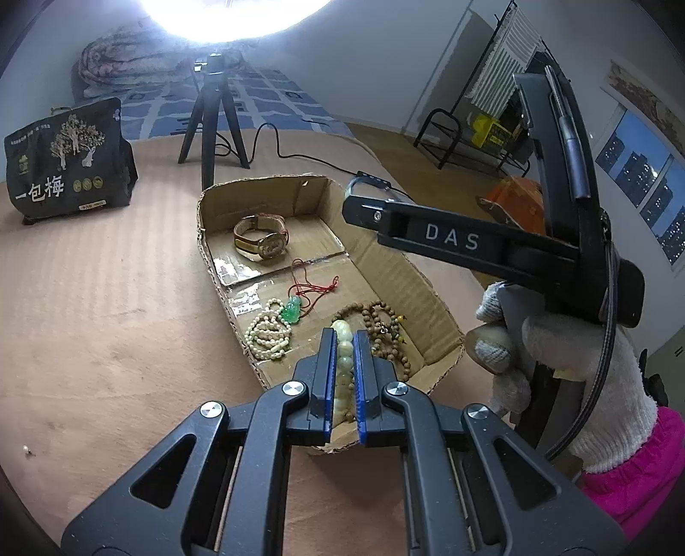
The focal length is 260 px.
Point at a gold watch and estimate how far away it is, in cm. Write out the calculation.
Pixel: (261, 243)
Endpoints: (233, 236), (289, 236)
Apparent span = 289 - 233 = 56 px
True span ≈ 5.8 cm
Depth = focal length * true span / apparent span = 260 * 5.8 / 56 = 26.9 cm
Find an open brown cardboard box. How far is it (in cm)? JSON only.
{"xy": [398, 274], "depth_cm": 27.1}
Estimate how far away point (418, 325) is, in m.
0.26
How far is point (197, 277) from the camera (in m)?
0.24
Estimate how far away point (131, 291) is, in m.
0.20
